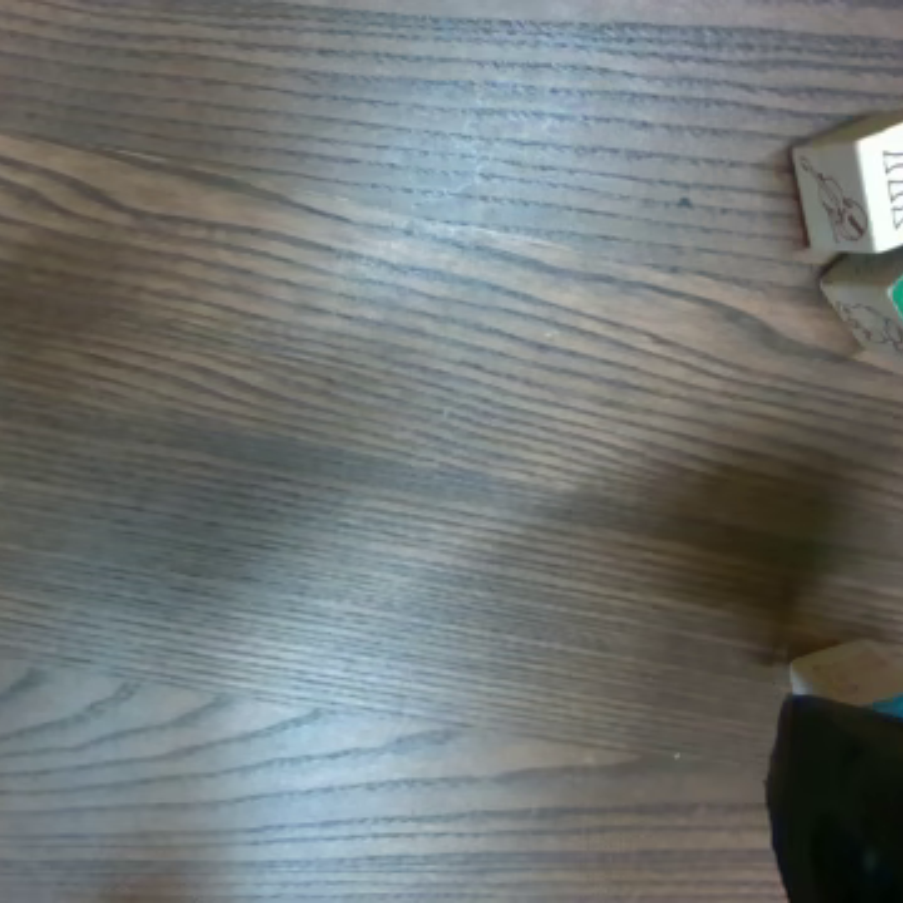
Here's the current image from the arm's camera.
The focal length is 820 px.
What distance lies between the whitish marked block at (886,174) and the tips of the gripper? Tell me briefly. Something like 0.209 metres.
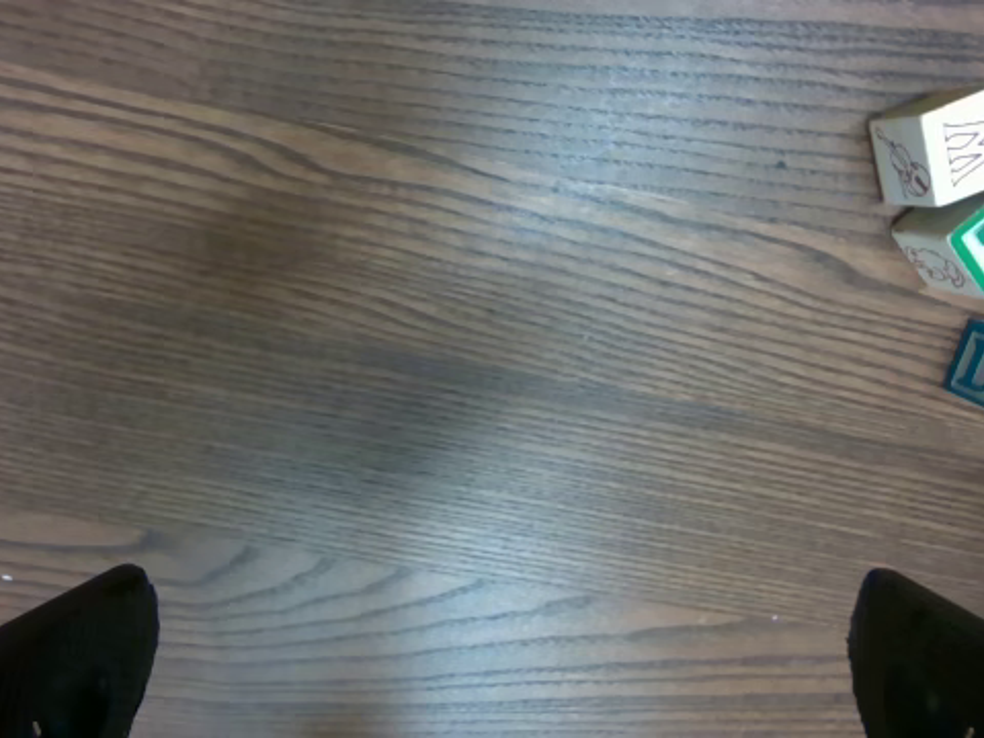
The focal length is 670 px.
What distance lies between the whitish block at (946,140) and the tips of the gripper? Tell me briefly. Something like 0.209 metres.
